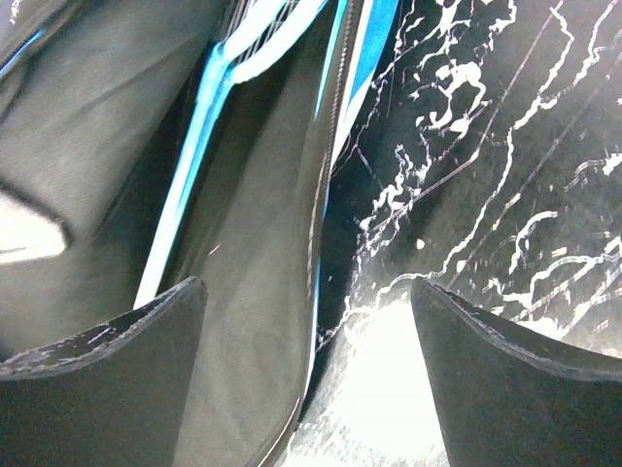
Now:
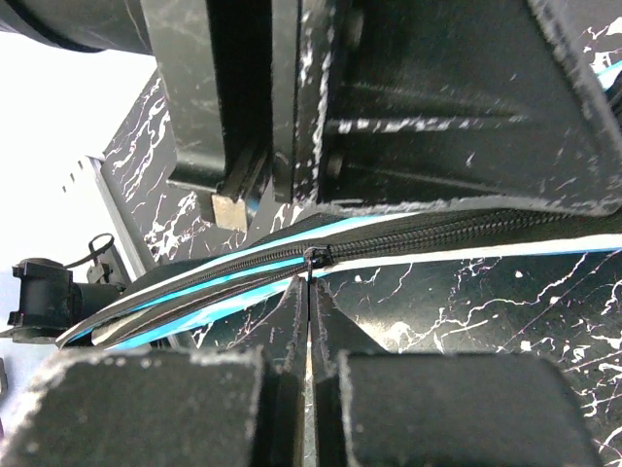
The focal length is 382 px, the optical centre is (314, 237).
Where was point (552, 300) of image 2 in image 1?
[459, 265]
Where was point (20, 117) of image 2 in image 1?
out of view
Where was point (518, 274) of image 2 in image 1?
[419, 244]
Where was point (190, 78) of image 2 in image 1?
out of view
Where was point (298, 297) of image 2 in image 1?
moved
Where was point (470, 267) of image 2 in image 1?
[368, 244]
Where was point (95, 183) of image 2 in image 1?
out of view
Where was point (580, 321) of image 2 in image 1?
[490, 283]
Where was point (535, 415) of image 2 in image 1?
on the gripper
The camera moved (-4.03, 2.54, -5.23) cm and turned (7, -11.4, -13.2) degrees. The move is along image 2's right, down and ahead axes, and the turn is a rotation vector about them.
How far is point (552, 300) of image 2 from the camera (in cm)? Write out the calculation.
Same point in image 1: (459, 265)
Lens distortion: small
Corrected for the turn = (459, 265) rotated by (-7, 11.4, 13.2) degrees = (541, 364)
Disparity in y = 364 - 300 = 64 px
Pixels from centre = 364 - 237 = 127 px
Depth = (focal length × move down - pixels from centre × move ahead) / disparity = (382 × 2.54 - 127 × (-5.23)) / 64 = (970.28 - (-664.21)) / 64 = 1634.49 / 64 = 25.5 cm
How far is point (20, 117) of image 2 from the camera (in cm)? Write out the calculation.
Same point in image 1: out of view, so can't triangulate
Estimated depth ≈ 56.3 cm
